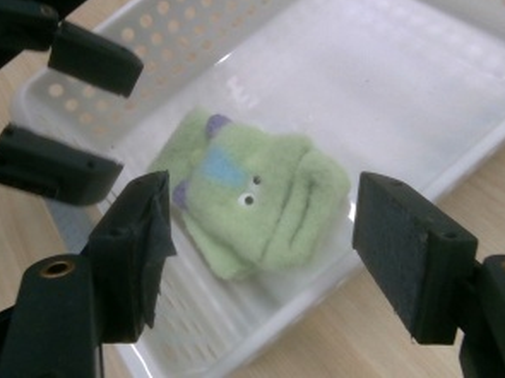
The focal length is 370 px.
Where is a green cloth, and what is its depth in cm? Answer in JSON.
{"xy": [261, 189], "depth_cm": 19.3}
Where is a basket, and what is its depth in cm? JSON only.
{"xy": [401, 62], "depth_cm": 24.8}
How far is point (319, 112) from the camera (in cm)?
25.2
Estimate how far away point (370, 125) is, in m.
0.24
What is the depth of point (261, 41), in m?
0.29
